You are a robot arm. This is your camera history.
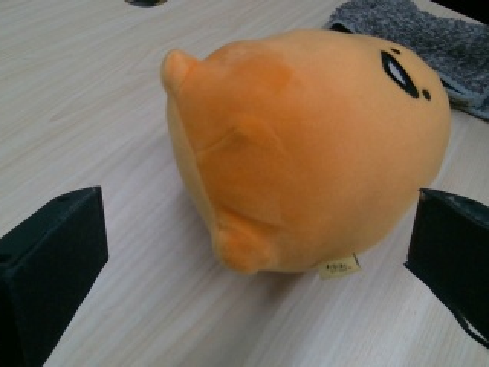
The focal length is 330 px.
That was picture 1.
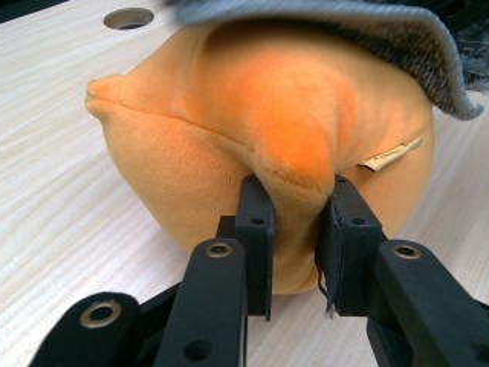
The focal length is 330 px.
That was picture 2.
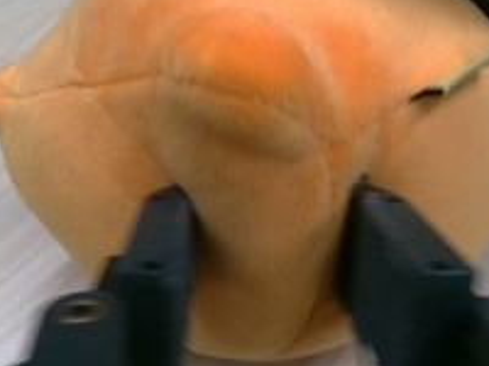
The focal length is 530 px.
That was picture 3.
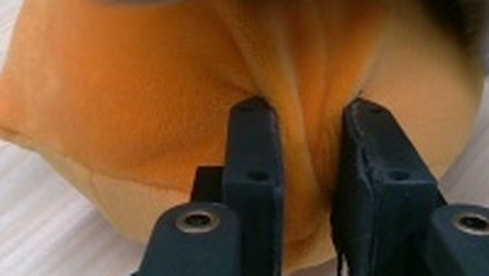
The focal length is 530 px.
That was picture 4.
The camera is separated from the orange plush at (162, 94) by 11.0 cm.
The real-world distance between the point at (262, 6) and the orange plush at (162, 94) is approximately 2.9 cm.
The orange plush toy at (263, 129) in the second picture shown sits 8.8 cm from the camera.
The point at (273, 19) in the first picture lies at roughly 34.2 cm from the camera.
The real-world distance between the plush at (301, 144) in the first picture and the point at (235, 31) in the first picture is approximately 23.7 cm.
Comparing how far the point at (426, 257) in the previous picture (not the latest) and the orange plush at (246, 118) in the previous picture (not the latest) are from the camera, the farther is the orange plush at (246, 118) in the previous picture (not the latest).
